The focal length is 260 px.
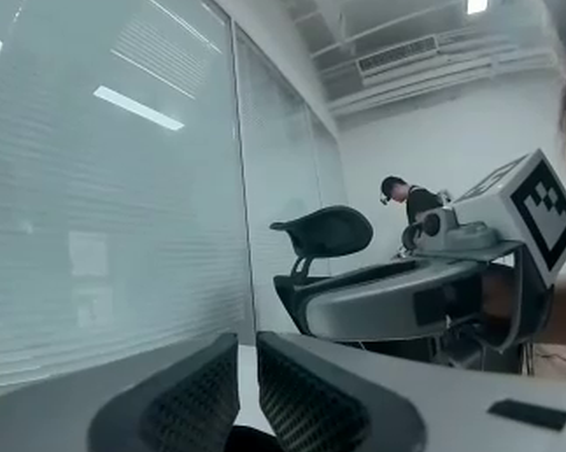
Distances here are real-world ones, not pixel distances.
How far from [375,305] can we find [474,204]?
4.00 inches

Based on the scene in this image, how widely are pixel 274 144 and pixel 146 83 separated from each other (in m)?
0.878

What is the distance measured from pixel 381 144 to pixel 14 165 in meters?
3.382

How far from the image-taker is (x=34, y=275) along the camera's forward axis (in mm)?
381

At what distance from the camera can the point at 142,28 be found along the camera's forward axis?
670 millimetres

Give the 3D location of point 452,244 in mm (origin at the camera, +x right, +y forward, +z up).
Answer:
(116, 171, -14)

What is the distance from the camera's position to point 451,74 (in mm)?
2453

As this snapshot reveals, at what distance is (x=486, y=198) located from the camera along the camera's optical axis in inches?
5.82

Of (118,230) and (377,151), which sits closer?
(118,230)

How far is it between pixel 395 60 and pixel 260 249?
8.907 feet

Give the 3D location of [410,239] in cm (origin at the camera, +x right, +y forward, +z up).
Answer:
(74.3, 150.3, -8.4)

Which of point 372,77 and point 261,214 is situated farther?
point 372,77

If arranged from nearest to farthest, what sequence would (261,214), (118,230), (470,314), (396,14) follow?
(470,314), (118,230), (261,214), (396,14)

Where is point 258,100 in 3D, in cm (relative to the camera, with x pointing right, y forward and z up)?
(-12.6, 139.0, 71.0)

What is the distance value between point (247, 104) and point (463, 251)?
130.5 centimetres

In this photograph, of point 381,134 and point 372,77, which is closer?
point 372,77

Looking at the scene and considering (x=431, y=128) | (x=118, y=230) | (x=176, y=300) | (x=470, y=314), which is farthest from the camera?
(x=431, y=128)

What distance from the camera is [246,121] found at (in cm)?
120.6

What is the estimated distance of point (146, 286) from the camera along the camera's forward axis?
24.75 inches

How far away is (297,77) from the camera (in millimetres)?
2103

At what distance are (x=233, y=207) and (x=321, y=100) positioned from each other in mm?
2257

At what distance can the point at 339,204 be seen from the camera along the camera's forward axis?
2.662 meters

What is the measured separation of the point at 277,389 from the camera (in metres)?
0.100
